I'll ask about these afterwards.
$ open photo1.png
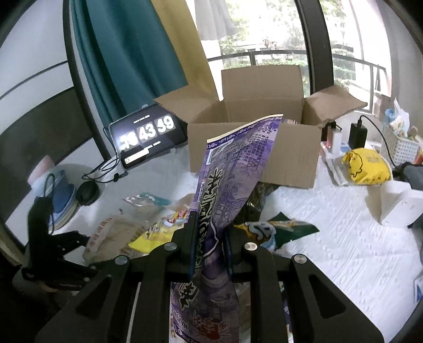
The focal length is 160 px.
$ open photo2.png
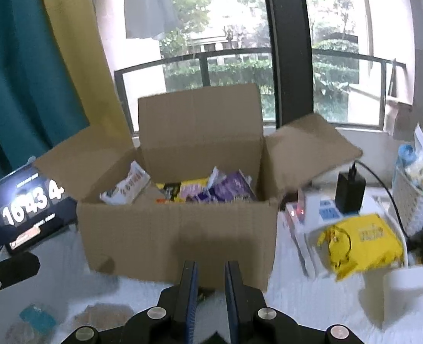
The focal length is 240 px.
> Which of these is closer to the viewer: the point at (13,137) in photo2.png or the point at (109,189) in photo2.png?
The point at (109,189) in photo2.png.
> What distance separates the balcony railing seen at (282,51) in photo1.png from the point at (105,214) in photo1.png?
1.958 m.
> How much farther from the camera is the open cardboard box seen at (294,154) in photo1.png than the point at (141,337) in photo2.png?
0.192 m.
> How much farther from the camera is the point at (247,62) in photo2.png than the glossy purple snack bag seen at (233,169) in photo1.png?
1.568 m.
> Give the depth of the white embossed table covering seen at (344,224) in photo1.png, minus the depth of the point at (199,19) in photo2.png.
-1.321 m.
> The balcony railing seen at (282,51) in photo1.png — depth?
1.252 m.
